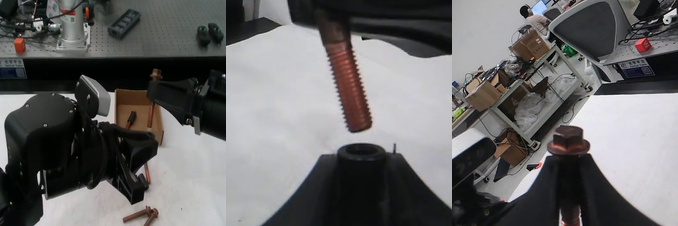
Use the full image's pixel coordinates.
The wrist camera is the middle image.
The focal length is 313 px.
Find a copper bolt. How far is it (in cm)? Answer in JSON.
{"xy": [349, 86], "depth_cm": 10.8}
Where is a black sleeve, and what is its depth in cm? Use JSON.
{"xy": [360, 206], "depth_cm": 10.6}
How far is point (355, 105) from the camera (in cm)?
10.8
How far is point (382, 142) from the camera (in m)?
0.481
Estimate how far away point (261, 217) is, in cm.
33.7
